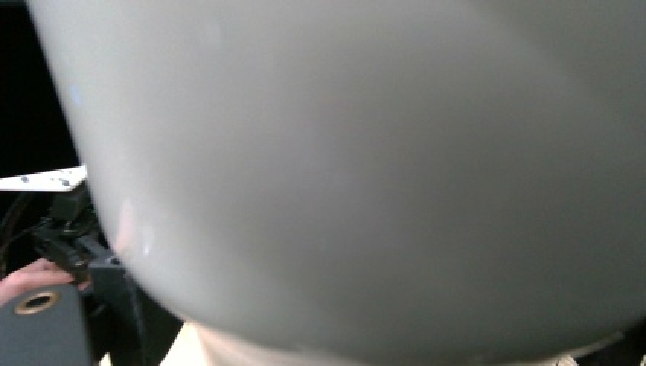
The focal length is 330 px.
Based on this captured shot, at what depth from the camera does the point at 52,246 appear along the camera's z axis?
0.316 metres

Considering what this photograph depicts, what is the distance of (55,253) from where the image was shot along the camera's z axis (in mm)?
316

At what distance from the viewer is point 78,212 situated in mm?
332

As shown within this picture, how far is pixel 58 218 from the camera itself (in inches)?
12.92

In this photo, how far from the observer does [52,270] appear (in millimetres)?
326

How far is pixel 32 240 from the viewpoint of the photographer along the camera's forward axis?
0.320m
